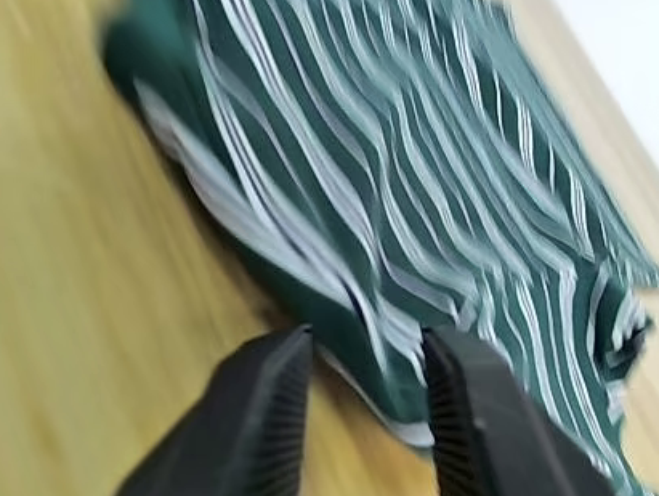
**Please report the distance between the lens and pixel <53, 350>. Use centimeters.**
Close to 10.3 cm.

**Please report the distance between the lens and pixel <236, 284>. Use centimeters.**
Close to 13.7 cm.

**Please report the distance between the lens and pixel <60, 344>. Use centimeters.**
Close to 10.4 cm.

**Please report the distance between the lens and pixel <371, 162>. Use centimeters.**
Close to 18.4 cm.

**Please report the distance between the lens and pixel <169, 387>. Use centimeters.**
Close to 11.2 cm.

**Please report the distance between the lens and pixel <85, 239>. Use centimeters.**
Close to 11.9 cm.

